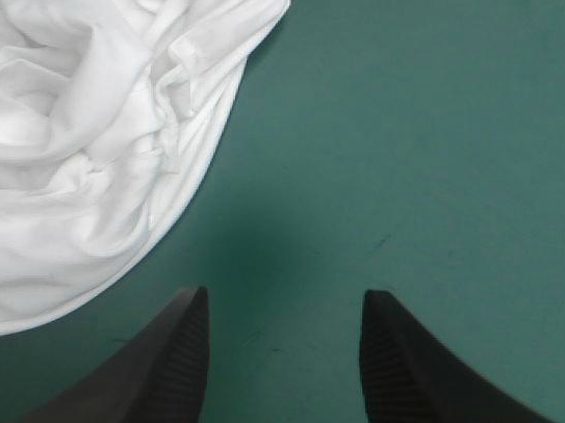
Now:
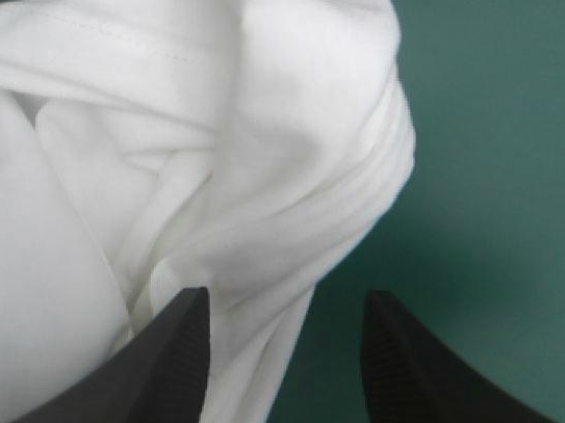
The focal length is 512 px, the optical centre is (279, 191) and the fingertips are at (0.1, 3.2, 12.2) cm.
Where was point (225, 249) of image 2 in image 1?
[202, 33]
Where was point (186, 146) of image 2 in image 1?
out of view
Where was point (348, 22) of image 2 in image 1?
out of view
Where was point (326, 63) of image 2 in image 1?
out of view
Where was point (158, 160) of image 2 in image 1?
[157, 3]
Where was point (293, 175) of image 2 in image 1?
out of view
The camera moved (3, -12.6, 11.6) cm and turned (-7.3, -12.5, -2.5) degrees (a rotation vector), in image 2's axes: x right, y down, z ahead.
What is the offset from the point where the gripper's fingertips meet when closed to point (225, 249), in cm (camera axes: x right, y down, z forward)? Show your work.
Same point in image 1: (202, 33)
Lens distortion: small
With the camera's turn undone = (202, 33) rotated by (7.3, 12.5, 2.5) degrees = (322, -41)
Disparity in y = -41 - 249 = -290 px
Pixels from centre = -41 - 191 = -232 px
Depth = (focal length · move down - pixels from centre · move ahead) / disparity = (512 · (-12.6) - (-232) · 11.6) / (-290) = (-6451.2 - (-2691.2)) / (-290) = -3760 / (-290) = 13.0 cm
Right of the camera = (x - centre x) · depth / focal length = (225 - 279) · 13.0 / 512 = -1.4 cm
Down from the camera = (y - centre y) · depth / focal length = (249 - 191) · 13.0 / 512 = 1.5 cm
Offset = (right, down, depth) - fingertips = (-1.4, 1.5, 13.0) - (0.1, 3.2, 12.2) = (-1.5, -1.7, 0.8) cm
If I closed now, would that point be between the fingertips? maybe
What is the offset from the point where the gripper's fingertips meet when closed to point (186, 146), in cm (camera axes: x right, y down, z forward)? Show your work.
Same point in image 1: out of view, so can't triangulate
Estimated depth ≈ 13.7 cm
Right of the camera = (x - centre x) · depth / focal length = (186 - 279) · 13.7 / 512 = -2.5 cm
Down from the camera = (y - centre y) · depth / focal length = (146 - 191) · 13.7 / 512 = -1.2 cm
Offset = (right, down, depth) - fingertips = (-2.5, -1.2, 13.7) - (0.1, 3.2, 12.2) = (-2.6, -4.4, 1.5) cm
If I closed now, would that point be between the fingertips? no
